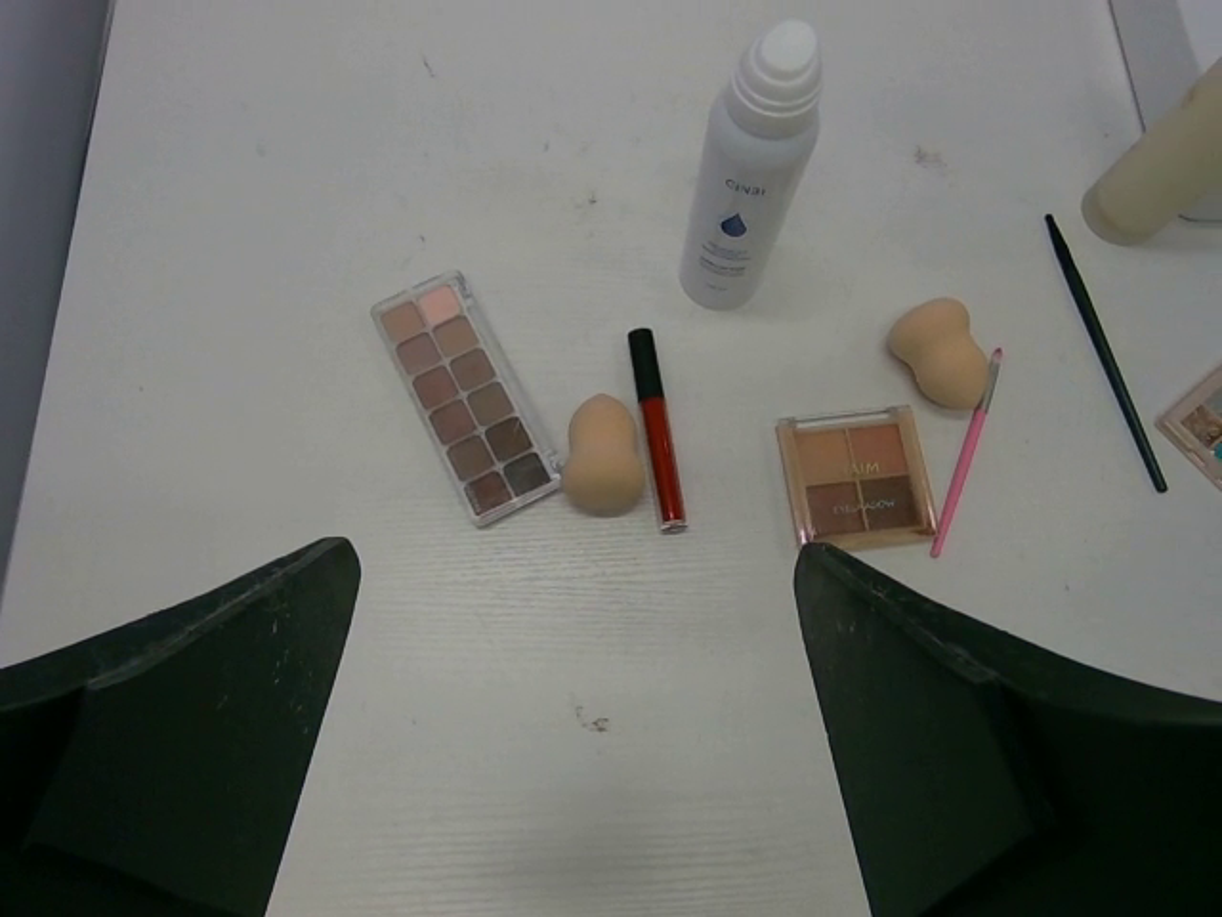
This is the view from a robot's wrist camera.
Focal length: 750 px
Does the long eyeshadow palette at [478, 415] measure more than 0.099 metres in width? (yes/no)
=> no
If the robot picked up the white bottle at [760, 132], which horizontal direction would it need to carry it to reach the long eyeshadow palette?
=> left
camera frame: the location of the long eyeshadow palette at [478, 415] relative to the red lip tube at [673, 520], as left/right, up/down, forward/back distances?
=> left by 0.095 metres, up by 0.051 metres and forward by 0.020 metres
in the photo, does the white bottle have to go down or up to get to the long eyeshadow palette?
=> down
